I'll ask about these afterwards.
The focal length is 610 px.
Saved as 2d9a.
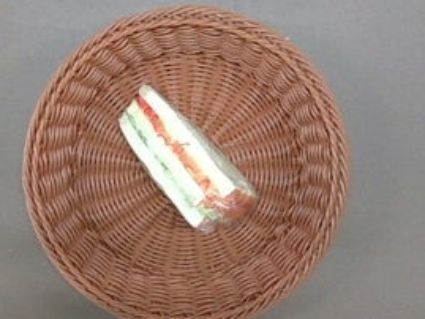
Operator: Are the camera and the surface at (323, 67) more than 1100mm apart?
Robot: no
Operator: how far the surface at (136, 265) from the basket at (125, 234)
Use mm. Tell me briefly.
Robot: 33mm or so.
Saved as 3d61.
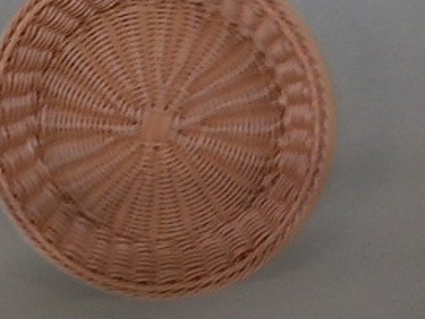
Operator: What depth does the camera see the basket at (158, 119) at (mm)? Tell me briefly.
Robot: Close to 551mm.
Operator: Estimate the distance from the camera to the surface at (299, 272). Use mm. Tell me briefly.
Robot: It's 590mm away.
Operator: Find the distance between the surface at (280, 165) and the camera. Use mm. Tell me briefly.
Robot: Roughly 549mm from the viewpoint.
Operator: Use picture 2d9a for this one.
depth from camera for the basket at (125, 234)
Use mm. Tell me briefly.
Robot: 599mm, roughly.
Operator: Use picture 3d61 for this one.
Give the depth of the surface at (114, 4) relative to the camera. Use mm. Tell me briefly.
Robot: It's about 527mm away.
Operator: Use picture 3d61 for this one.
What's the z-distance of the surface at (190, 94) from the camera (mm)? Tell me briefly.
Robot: Roughly 547mm from the viewpoint.
